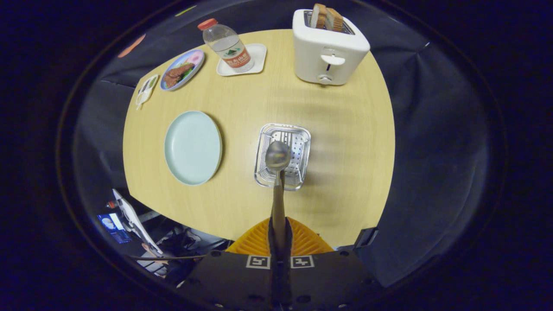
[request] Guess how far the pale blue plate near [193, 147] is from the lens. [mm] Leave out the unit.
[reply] 309
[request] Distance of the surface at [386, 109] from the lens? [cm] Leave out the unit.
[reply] 26.1
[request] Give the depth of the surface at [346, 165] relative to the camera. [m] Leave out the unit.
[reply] 0.282
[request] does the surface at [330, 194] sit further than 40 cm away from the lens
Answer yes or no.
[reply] no
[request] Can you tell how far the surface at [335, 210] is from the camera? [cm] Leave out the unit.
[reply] 28.3
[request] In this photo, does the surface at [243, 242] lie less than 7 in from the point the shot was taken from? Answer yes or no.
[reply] yes
